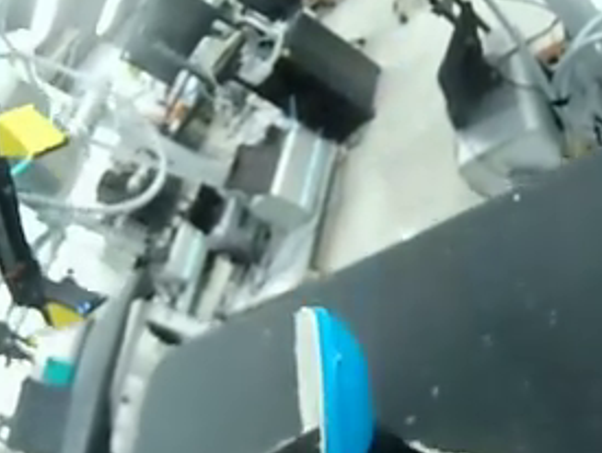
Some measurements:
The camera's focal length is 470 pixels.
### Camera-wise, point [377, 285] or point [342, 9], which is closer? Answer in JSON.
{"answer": "point [377, 285]"}

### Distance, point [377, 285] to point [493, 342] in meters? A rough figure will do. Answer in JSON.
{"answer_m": 0.1}

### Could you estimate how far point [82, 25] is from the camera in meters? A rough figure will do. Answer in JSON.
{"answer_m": 5.0}

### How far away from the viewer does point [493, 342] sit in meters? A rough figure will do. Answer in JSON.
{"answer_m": 0.2}

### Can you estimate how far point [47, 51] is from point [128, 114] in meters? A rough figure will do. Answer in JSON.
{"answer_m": 4.0}

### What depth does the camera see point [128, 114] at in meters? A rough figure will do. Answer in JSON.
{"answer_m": 1.9}

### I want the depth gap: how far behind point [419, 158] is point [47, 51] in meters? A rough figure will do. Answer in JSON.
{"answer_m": 3.0}

